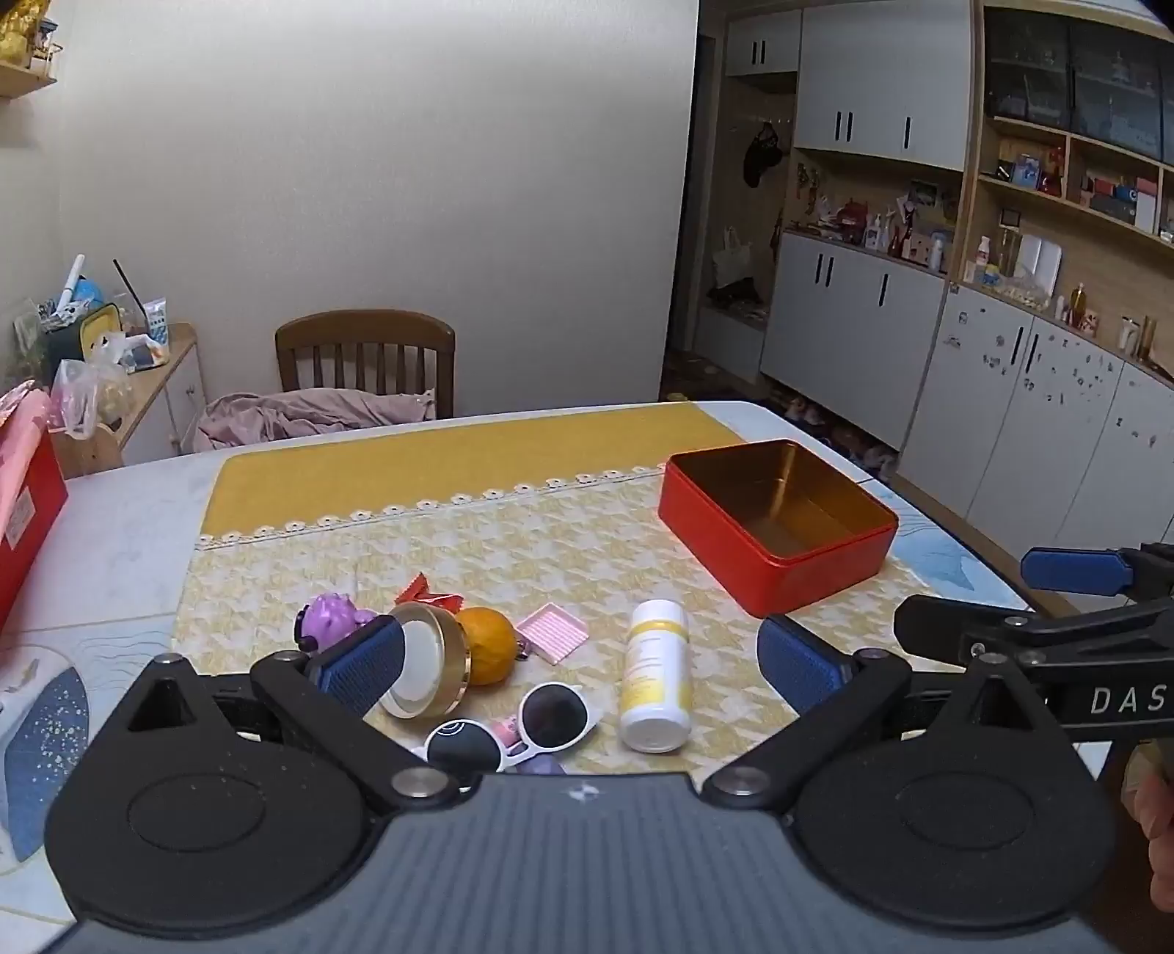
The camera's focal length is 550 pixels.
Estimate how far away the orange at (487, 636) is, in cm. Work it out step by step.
True size ≈ 5.3 cm
Edges: (481, 607), (498, 682)
Apparent size = √((498 - 481)² + (682 - 607)²) = 77 px
Depth = focal length · true size / apparent size = 550 · 5.3 / 77 = 37.9 cm
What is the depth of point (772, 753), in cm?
6.5
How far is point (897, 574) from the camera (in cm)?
50.5
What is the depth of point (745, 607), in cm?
45.5
